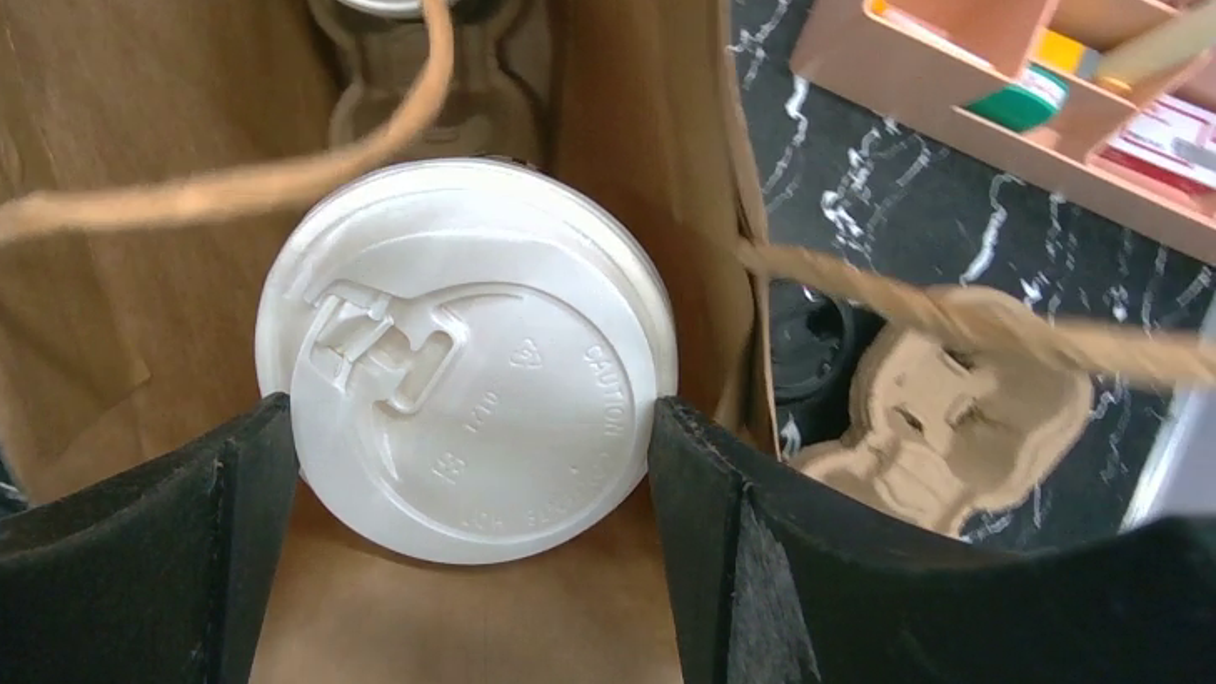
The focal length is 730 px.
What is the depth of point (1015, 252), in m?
0.44
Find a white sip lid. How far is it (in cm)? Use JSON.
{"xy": [469, 354], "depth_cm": 14.2}
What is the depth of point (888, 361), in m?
0.38
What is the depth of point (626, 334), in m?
0.14
